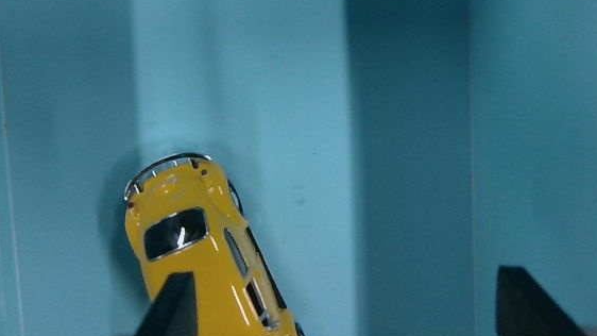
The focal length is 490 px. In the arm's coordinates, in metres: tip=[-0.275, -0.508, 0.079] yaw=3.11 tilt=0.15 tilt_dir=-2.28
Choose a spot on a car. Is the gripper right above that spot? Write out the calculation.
Car: pixel (187, 224)
Where the gripper would land: (317, 226)
Offset right in the image ~ -0.055 m
Offset up in the image ~ 0.012 m
Image right, in the arm's axes = (cos(yaw), sin(yaw)) = (cos(3.11), sin(3.11)) = (-1.000, 0.032)
Image up, in the arm's axes = (-sin(yaw), cos(yaw)) = (-0.032, -1.000)
Move = offset right * image right + offset up * image up = -0.055 * (-1.000, 0.032) + 0.012 * (-0.032, -1.000) = (0.055, -0.014) m
Goal = tip + move = (-0.275, -0.508) + (0.055, -0.014) = (-0.220, -0.522) m
Length of the move = sqrt(0.055**2 + (-0.014)**2) = 0.057 m
Lined up (within 0.02 m)? 0.057 >= 0.02, so no
